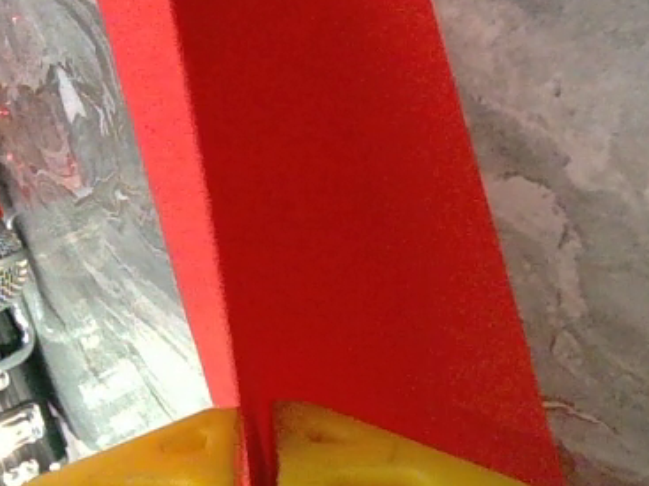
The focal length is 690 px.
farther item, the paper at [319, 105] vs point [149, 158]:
point [149, 158]
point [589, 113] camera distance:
6.9 centimeters
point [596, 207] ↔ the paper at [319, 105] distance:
3.6 centimeters
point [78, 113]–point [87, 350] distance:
16.2 centimeters
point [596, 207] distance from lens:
7.3 centimeters
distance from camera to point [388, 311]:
9.6 centimeters
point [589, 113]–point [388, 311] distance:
3.9 centimeters
